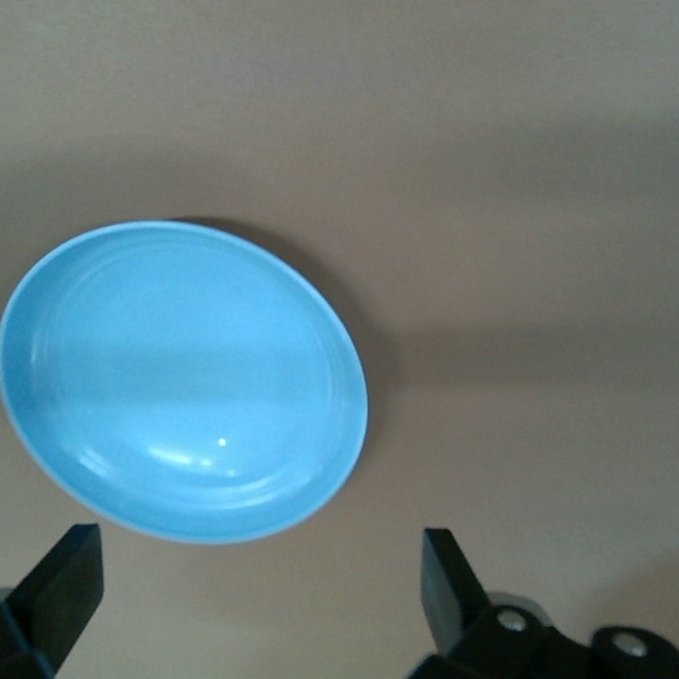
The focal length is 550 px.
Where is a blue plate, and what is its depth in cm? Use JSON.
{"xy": [181, 382], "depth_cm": 30.7}
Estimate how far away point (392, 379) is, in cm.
30.3
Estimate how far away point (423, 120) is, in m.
0.244
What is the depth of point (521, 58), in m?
0.230
